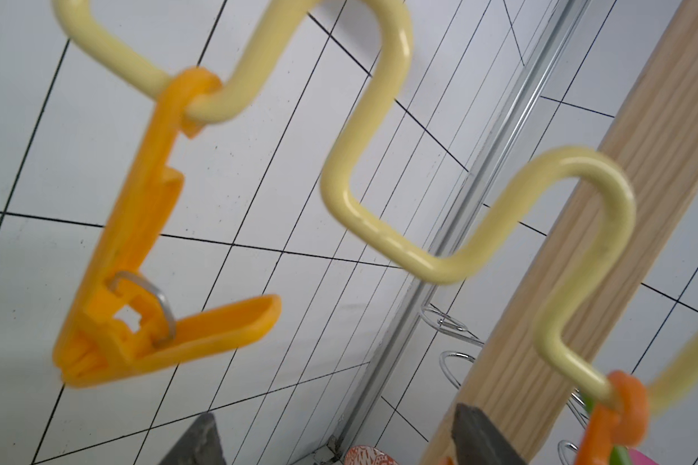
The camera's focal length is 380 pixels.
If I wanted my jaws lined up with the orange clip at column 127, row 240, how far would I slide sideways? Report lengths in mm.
Left 41 mm
